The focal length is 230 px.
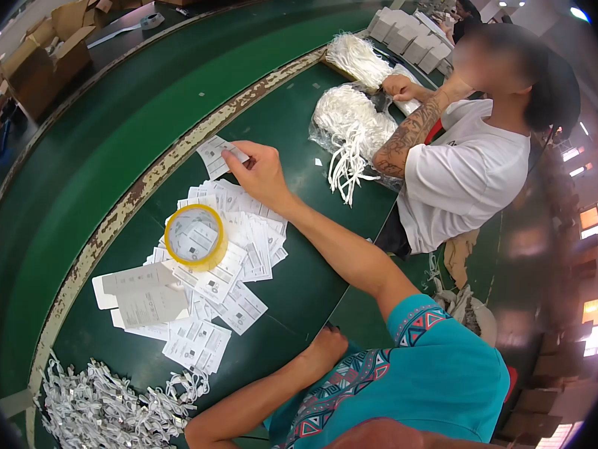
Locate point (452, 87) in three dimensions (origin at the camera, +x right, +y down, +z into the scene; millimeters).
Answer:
(347, -303, 361)

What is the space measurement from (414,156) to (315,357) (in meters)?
0.424

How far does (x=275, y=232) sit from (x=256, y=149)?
0.145m

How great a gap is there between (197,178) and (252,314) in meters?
0.262

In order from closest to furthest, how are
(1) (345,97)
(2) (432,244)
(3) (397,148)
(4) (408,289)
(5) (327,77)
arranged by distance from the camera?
1. (4) (408,289)
2. (3) (397,148)
3. (1) (345,97)
4. (5) (327,77)
5. (2) (432,244)

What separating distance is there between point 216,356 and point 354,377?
0.775ft

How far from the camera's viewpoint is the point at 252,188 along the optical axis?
0.356 meters

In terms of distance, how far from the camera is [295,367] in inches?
13.08

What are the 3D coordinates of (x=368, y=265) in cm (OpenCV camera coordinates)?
(12.0, 7.2, 38.0)

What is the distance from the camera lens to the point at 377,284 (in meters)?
0.388

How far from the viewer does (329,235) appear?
378mm

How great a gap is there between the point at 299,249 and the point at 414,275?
45.64 inches

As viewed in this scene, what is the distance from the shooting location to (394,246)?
0.683m

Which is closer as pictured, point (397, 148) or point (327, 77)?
point (397, 148)

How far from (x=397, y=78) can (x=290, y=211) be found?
0.479 m

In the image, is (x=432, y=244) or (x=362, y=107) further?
(x=432, y=244)

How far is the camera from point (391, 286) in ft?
1.242

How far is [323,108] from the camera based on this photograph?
1.574 ft

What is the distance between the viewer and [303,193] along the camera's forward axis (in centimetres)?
45.8

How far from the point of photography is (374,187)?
0.499 metres

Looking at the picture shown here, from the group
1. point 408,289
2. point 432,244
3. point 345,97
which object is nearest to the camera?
point 408,289

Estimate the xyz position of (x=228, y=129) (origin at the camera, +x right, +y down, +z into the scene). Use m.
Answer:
(-0.145, -0.195, 0.429)

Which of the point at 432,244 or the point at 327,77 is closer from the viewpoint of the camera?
the point at 327,77
